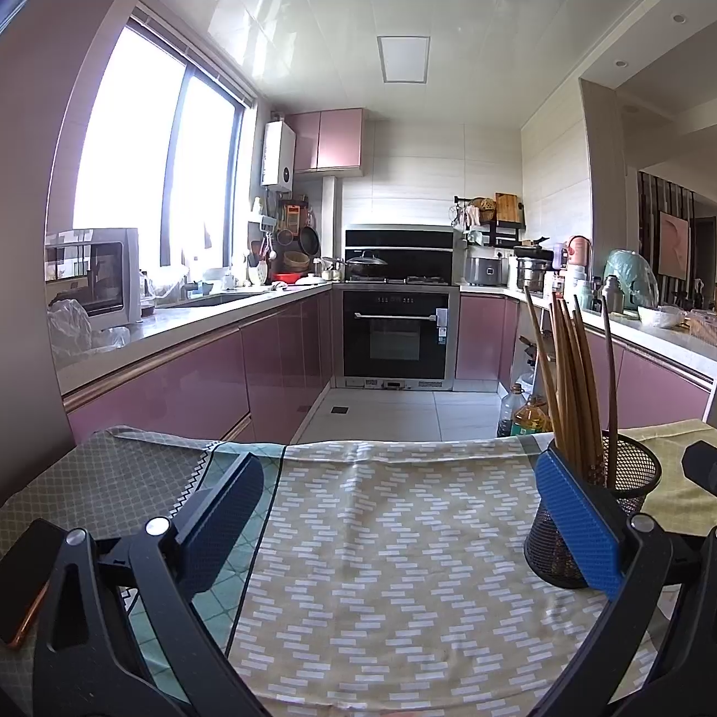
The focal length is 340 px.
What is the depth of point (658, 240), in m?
2.72
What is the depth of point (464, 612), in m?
0.18
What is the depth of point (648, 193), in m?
2.62
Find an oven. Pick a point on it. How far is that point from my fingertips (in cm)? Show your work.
Where the fingertips would meet: at (398, 445), depth ≈ 13.1 cm
Oven: at (398, 334), depth ≈ 248.4 cm
Forward = object depth - fingertip depth = 248.4 - 13.1 = 235.3 cm
Right of the fingertips ≈ -0.7 cm
Down from the fingertips ≈ -19.9 cm
Total distance = sqrt(forward^2 + right^2 + down^2) = sqrt(235.3^2 + (-0.7)^2 + (-19.9)^2) = 236.1 cm
